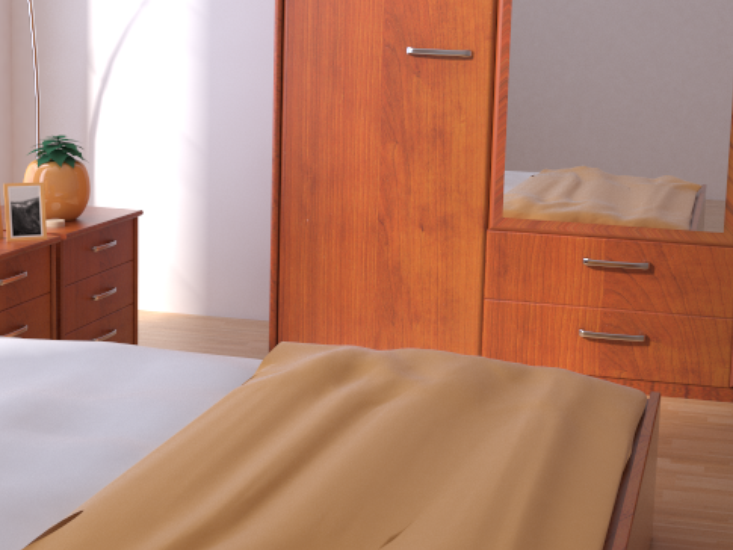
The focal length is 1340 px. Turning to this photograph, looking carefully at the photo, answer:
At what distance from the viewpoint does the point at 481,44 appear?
11.7 ft

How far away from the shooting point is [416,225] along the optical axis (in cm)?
372

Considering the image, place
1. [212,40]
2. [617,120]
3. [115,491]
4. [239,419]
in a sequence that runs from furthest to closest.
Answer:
[212,40], [617,120], [239,419], [115,491]

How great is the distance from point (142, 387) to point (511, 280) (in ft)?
4.60

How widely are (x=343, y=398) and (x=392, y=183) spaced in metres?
1.45

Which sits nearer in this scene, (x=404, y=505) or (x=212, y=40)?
(x=404, y=505)

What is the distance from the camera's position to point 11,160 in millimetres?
4522

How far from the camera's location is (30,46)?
175 inches

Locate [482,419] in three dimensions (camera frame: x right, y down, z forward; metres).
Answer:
(0.20, 0.25, 2.32)

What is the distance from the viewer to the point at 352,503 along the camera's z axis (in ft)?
6.20

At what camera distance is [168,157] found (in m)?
4.38

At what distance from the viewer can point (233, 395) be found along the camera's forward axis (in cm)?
238

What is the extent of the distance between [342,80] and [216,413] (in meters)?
1.63

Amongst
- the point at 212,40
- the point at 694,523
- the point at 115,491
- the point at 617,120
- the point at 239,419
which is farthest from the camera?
the point at 212,40

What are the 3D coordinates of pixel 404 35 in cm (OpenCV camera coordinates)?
(10, -65, 363)

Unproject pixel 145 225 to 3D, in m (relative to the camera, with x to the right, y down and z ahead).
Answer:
(-0.71, -0.16, 4.44)

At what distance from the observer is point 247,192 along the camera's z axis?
14.2 ft

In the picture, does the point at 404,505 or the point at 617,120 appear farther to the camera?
the point at 617,120

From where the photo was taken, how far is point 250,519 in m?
1.85

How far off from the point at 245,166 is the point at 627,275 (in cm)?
135

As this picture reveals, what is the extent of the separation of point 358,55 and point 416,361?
131 centimetres

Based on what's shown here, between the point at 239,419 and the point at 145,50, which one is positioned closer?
the point at 239,419

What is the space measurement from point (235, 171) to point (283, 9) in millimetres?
750
